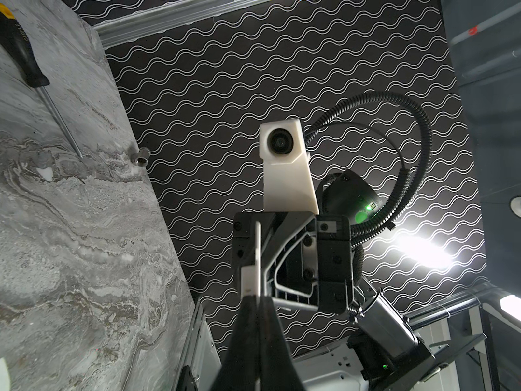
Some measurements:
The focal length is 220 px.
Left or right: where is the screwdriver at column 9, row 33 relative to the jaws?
left
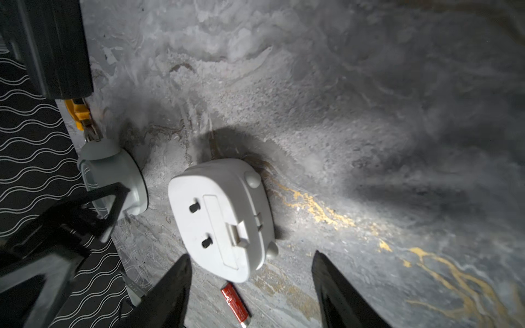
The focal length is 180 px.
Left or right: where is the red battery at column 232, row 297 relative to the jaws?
left
